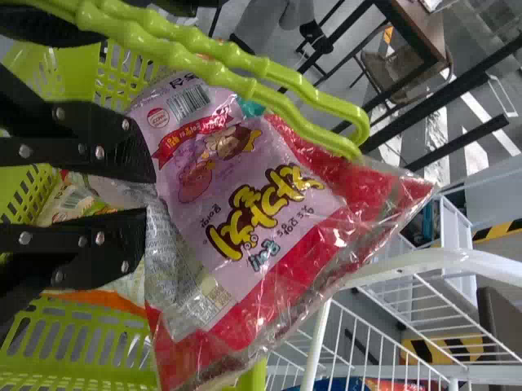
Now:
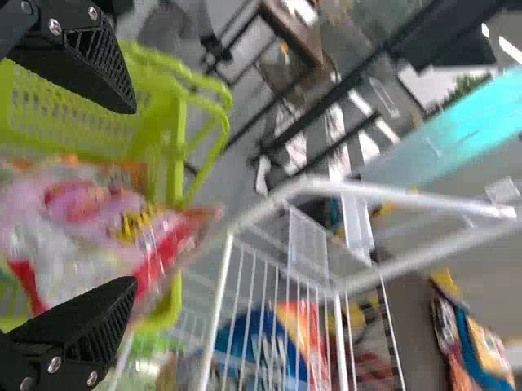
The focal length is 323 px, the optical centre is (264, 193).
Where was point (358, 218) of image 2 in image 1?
[458, 241]
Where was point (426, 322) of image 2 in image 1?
out of view
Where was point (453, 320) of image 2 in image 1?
out of view
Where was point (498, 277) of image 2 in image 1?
out of view
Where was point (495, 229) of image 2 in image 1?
out of view
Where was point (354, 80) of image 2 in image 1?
[477, 78]
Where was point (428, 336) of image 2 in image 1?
out of view
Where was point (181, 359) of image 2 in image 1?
out of view
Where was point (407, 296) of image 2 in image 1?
out of view
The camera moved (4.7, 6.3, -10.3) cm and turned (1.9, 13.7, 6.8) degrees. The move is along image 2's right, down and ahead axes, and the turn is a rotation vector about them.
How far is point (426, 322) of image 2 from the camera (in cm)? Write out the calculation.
In image 1: out of view, so can't triangulate
Depth ~ 121.0 cm
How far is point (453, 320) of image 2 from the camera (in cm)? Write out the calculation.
In image 1: out of view, so can't triangulate
Depth ~ 124.3 cm
